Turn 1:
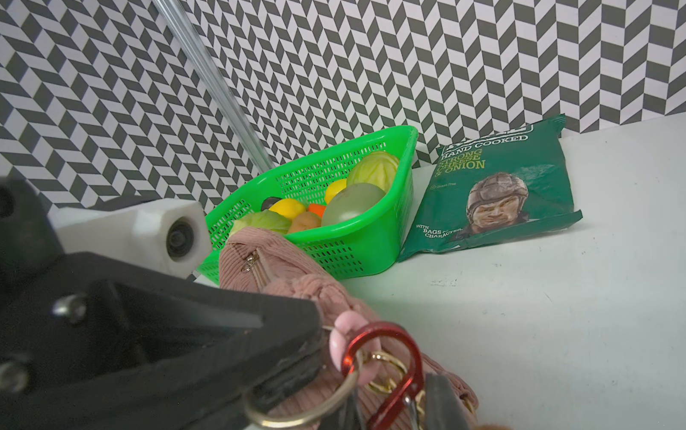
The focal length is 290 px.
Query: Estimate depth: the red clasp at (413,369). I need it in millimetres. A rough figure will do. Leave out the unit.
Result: 81
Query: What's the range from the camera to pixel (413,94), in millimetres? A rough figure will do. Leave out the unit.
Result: 489
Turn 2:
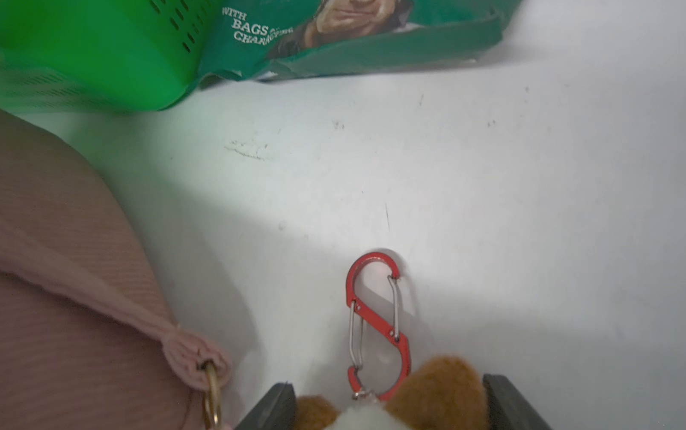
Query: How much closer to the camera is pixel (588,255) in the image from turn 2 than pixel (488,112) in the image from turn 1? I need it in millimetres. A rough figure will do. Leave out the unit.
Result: 353
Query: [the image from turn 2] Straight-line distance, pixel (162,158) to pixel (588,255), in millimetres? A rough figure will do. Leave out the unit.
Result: 232
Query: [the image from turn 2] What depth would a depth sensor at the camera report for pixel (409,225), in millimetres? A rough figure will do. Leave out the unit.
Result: 121
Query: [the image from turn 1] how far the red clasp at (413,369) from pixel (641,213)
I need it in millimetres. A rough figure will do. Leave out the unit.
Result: 305
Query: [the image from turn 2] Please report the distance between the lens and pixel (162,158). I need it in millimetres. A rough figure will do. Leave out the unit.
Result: 197
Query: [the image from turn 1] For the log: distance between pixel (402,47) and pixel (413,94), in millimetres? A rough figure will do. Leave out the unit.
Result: 69
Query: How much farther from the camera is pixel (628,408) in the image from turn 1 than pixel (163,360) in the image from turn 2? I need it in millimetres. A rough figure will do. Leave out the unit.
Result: 33
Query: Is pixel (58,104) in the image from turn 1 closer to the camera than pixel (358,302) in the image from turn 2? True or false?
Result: false
